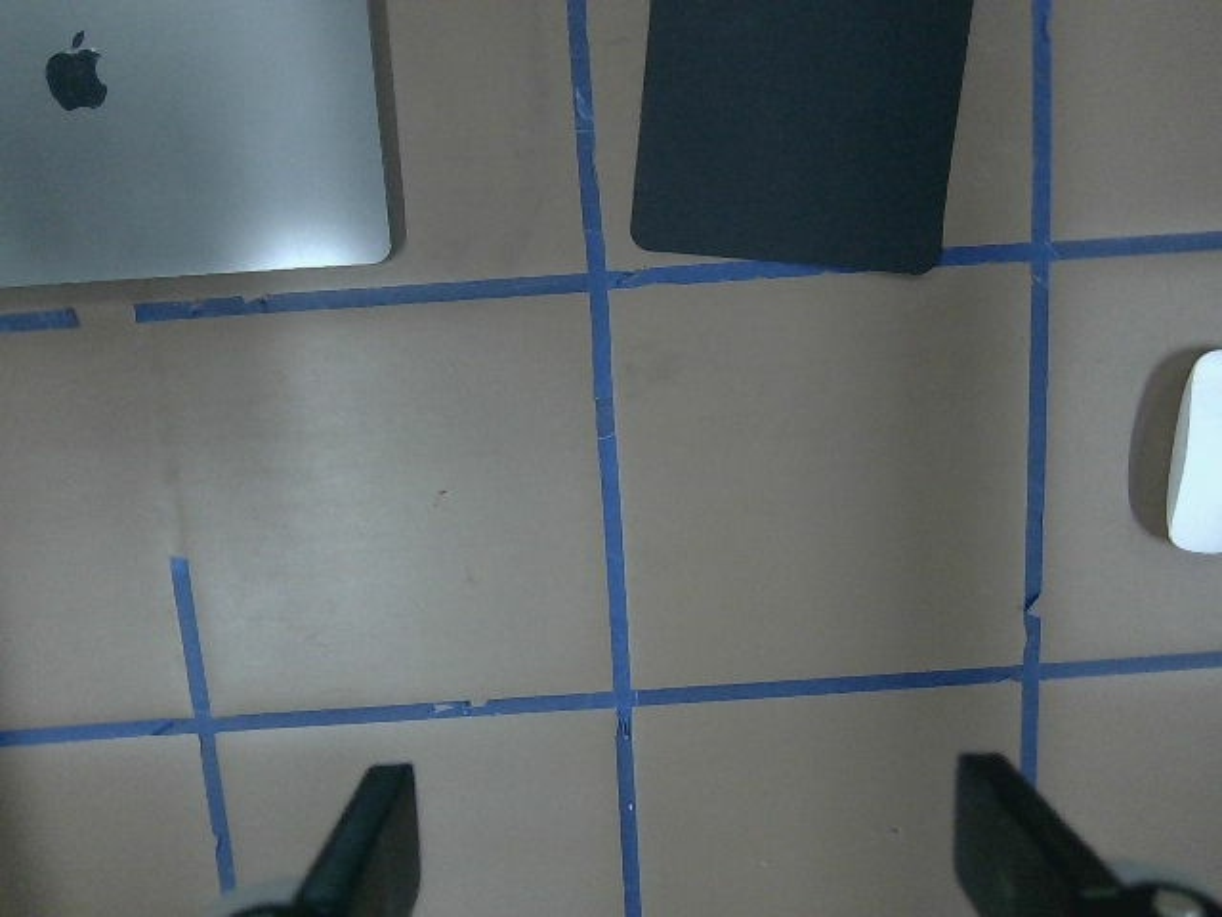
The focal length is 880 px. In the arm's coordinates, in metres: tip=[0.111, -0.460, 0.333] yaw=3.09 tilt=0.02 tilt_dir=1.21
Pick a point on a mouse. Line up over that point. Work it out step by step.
Mouse: pixel (1194, 488)
Going straight down, the gripper lands at: (643, 494)
Offset right in the picture ≈ 0.299 m
Offset up in the picture ≈ 0.002 m
Picture right, in the arm's axes = (cos(yaw), sin(yaw)) = (cos(3.09), sin(3.09)) = (-0.999, 0.052)
Picture up, in the arm's axes = (-sin(yaw), cos(yaw)) = (-0.052, -0.999)
Move = offset right · picture right + offset up · picture up = 0.299 · (-0.999, 0.052) + 0.002 · (-0.052, -0.999) = (-0.299, 0.014) m
Goal = tip + move = (0.111, -0.460) + (-0.299, 0.014) = (-0.188, -0.446) m
Length of the move = √((-0.299)² + 0.014²) = 0.299 m
Lined up already (within 0.02 m)? 0.299 ≥ 0.02, so no
